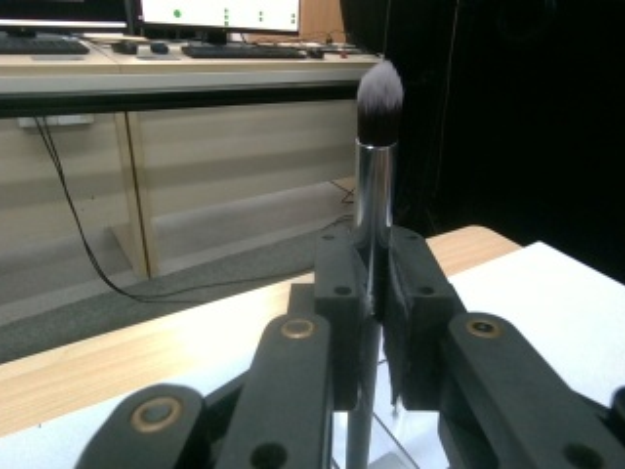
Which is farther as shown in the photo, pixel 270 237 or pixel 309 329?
pixel 270 237

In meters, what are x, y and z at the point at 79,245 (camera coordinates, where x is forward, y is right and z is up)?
(1.582, -0.858, -0.040)

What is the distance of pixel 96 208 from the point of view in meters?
1.322

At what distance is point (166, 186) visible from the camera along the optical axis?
1432 mm

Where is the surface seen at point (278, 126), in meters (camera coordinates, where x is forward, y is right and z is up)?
(1.563, -0.124, 0.398)

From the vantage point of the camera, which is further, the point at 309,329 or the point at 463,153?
the point at 463,153

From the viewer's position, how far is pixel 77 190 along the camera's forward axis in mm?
1266

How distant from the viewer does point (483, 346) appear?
6.5cm

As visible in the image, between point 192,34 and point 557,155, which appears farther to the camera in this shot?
point 192,34

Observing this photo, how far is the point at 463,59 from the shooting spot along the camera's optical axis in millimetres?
1289

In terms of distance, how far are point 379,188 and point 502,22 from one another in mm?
1328

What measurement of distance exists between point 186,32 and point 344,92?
2.412ft

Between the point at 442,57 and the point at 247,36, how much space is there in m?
0.852

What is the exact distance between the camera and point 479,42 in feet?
4.058

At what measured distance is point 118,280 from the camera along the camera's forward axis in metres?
1.572

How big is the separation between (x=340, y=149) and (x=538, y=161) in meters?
0.835

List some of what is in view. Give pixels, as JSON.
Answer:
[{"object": "single makeup brush", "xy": [374, 165]}]

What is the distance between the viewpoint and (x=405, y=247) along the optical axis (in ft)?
0.301
